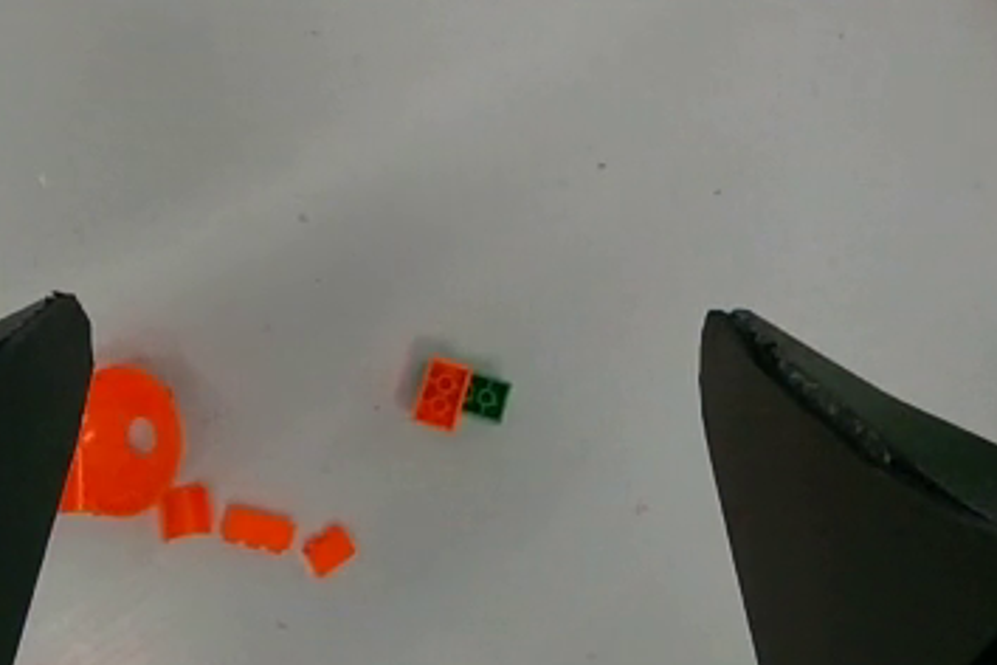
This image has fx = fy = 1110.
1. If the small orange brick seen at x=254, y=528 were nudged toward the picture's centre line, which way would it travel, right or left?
right
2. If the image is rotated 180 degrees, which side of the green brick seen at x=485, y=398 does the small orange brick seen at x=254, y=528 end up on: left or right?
right
